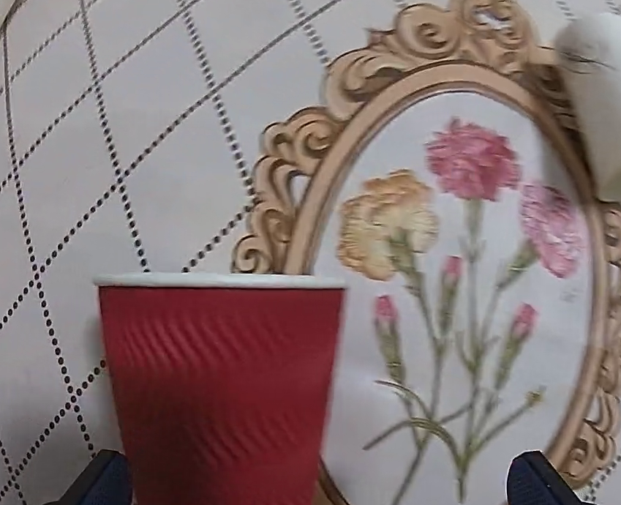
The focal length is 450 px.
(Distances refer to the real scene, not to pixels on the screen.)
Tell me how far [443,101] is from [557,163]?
0.227 ft

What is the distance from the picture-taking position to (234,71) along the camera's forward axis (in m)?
0.216

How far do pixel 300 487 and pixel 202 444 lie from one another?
0.038 metres

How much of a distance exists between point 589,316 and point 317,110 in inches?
6.75

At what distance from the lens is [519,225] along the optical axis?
0.206 metres

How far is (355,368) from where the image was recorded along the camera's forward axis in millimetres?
192

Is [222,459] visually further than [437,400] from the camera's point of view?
No

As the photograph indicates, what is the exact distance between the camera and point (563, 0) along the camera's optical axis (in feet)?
0.777

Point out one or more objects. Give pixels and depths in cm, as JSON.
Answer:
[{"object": "red ribbed paper cup", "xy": [224, 429], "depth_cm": 11.7}]

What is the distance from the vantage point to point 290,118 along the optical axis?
0.212 m

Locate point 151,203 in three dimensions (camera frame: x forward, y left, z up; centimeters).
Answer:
(20.3, 7.4, 2.5)

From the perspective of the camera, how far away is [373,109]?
21.4cm

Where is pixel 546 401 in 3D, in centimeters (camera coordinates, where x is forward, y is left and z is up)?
(19.1, -11.6, -6.9)

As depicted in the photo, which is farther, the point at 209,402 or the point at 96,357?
the point at 96,357

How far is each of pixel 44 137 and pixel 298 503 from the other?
0.217 meters

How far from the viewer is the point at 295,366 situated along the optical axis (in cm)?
12.3

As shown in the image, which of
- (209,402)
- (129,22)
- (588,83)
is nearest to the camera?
(209,402)

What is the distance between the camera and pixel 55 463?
17.9 cm
